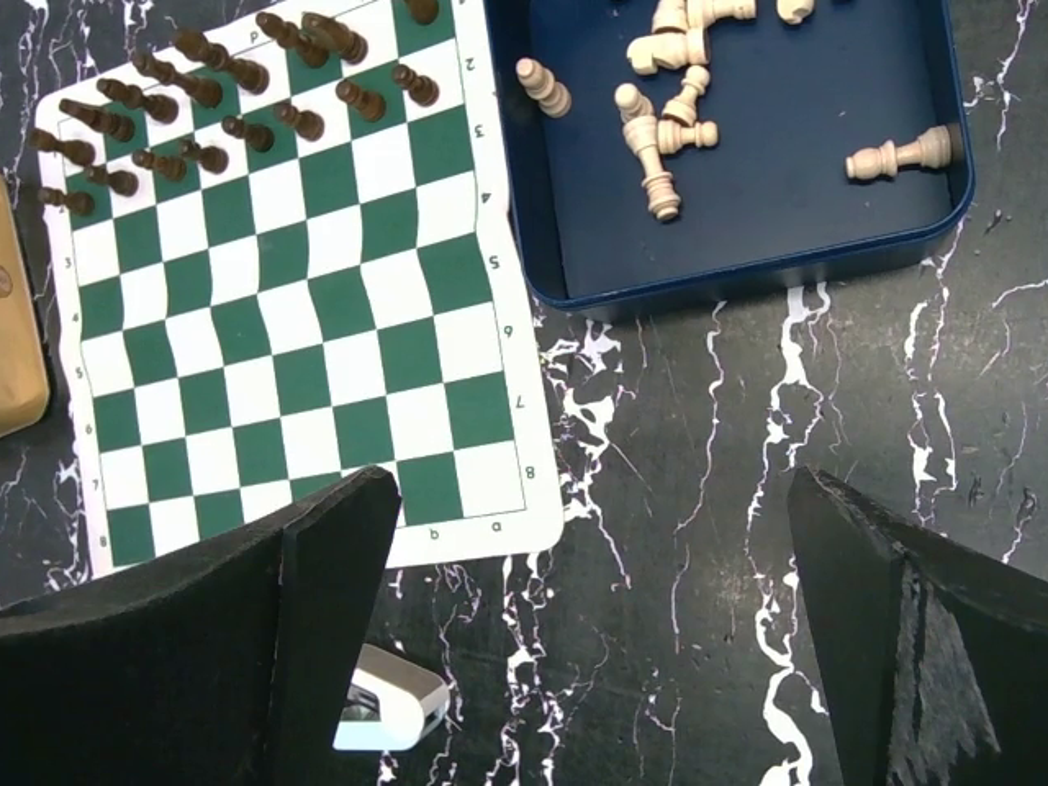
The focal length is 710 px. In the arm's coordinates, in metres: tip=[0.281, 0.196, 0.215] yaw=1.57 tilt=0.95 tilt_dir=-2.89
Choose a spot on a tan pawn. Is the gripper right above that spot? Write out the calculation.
Tan pawn: pixel (544, 89)
Going straight down, the gripper lands at: (740, 448)
Gap right in the picture: about -0.085 m
Gap up in the picture: about 0.172 m
Picture right, in the arm's axes = (cos(yaw), sin(yaw)) = (cos(1.57), sin(1.57)) = (0.001, 1.000)
Picture up, in the arm's axes = (-sin(yaw), cos(yaw)) = (-1.000, 0.001)
Move = gap right * picture right + gap up * picture up = -0.085 * (0.001, 1.000) + 0.172 * (-1.000, 0.001) = (-0.172, -0.085) m
Goal = tip + move = (0.281, 0.196) + (-0.172, -0.085) = (0.109, 0.111) m
Distance to move = sqrt((-0.172)^2 + (-0.085)^2) = 0.192 m
Lined up (within 0.02 m)? 0.192 >= 0.02, so no
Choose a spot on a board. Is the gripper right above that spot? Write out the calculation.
Board: pixel (298, 344)
Going straight down, the gripper lands at: (740, 448)
Gap right in the picture: about -0.253 m
Gap up in the picture: about 0.059 m
Picture right, in the arm's axes = (cos(yaw), sin(yaw)) = (cos(1.57), sin(1.57)) = (0.001, 1.000)
Picture up, in the arm's axes = (-sin(yaw), cos(yaw)) = (-1.000, 0.001)
Move = gap right * picture right + gap up * picture up = -0.253 * (0.001, 1.000) + 0.059 * (-1.000, 0.001) = (-0.059, -0.253) m
Goal = tip + move = (0.281, 0.196) + (-0.059, -0.253) = (0.222, -0.057) m
Distance to move = sqrt((-0.059)^2 + (-0.253)^2) = 0.260 m
Lined up (within 0.02 m)? 0.260 >= 0.02, so no
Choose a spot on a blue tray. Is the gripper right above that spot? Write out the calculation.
Blue tray: pixel (829, 85)
Going straight down, the gripper lands at: (740, 448)
Gap right in the picture: about 0.044 m
Gap up in the picture: about 0.167 m
Picture right, in the arm's axes = (cos(yaw), sin(yaw)) = (cos(1.57), sin(1.57)) = (0.001, 1.000)
Picture up, in the arm's axes = (-sin(yaw), cos(yaw)) = (-1.000, 0.001)
Move = gap right * picture right + gap up * picture up = 0.044 * (0.001, 1.000) + 0.167 * (-1.000, 0.001) = (-0.167, 0.044) m
Goal = tip + move = (0.281, 0.196) + (-0.167, 0.044) = (0.114, 0.240) m
Distance to move = sqrt((-0.167)^2 + 0.044^2) = 0.173 m
Lined up (within 0.02 m)? 0.173 >= 0.02, so no
